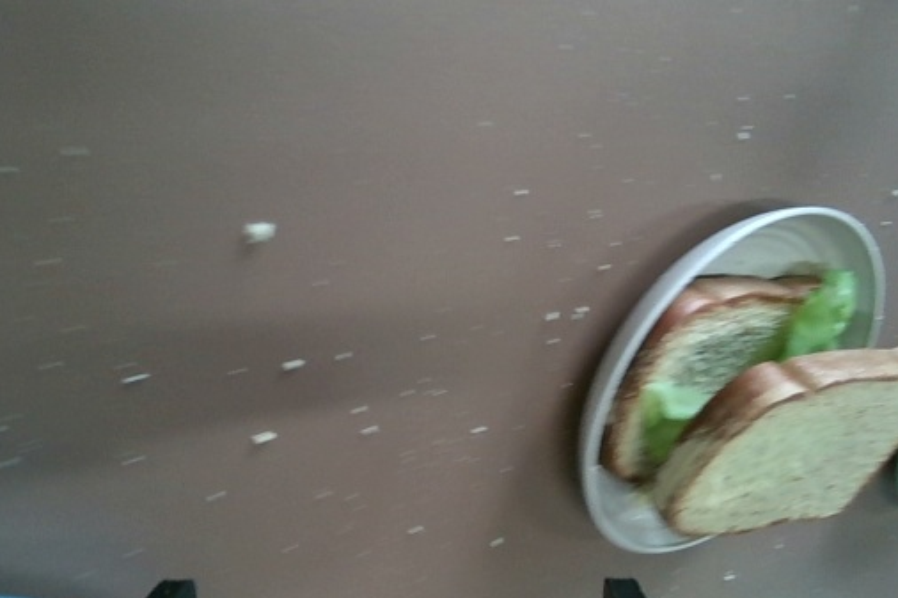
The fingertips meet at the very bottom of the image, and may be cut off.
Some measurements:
- Which way should I jog the tool to line it up with the bread slice at <785, 446>, left or right?
- Right.
- Would the bread slice at <785, 446> remain out ahead of the end effector after it moves 10 inches forward?
- No.
